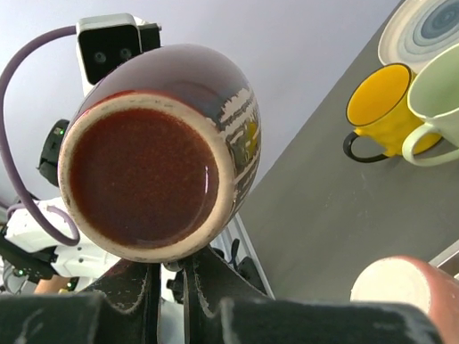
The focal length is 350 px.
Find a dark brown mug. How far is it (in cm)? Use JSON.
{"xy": [160, 151], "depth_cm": 8.3}
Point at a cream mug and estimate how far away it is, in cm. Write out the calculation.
Location: (439, 93)
Edges: (436, 57), (436, 164)
Size in the image = 164 - 57 = 107 px
Actual size: about 11.3 cm
Depth = focal length * actual size / size in the image = 350 * 11.3 / 107 = 37.0 cm
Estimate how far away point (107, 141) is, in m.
0.084
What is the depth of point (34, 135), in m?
0.711
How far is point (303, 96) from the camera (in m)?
0.717
